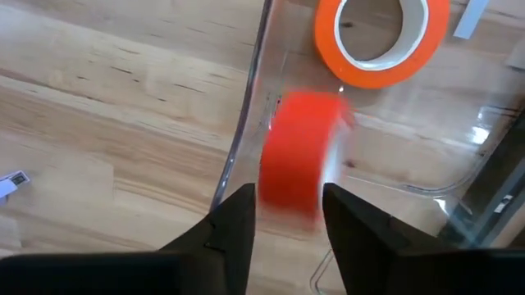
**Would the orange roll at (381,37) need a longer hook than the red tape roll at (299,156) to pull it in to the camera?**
yes

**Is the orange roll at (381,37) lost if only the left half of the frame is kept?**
yes

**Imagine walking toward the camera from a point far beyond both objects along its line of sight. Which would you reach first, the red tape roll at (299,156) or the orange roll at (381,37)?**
the orange roll

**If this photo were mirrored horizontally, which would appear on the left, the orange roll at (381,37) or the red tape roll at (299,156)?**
the orange roll

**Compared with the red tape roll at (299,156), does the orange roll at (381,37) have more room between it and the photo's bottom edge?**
yes

